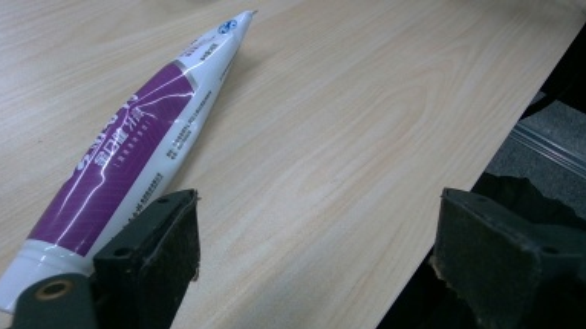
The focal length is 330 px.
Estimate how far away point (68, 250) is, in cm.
12.1
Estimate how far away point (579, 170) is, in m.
1.042
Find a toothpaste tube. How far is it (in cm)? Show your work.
Location: (133, 158)
Edges: (96, 141), (164, 189)
Span in the image = √((164 − 96)² + (189 − 141)²) = 83 px
Real span ≈ 3.5 cm
Depth = focal length × real span ÷ span in the image = 330 × 3.5 ÷ 83 = 13.9 cm
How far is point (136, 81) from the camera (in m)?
0.205
